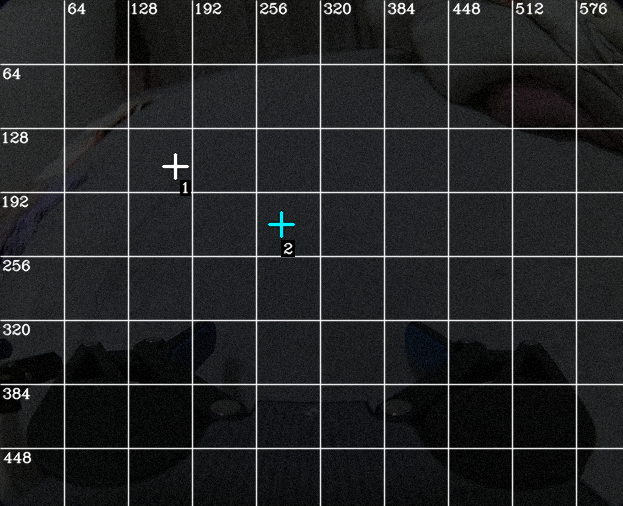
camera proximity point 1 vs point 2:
Point 2
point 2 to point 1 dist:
255 mm
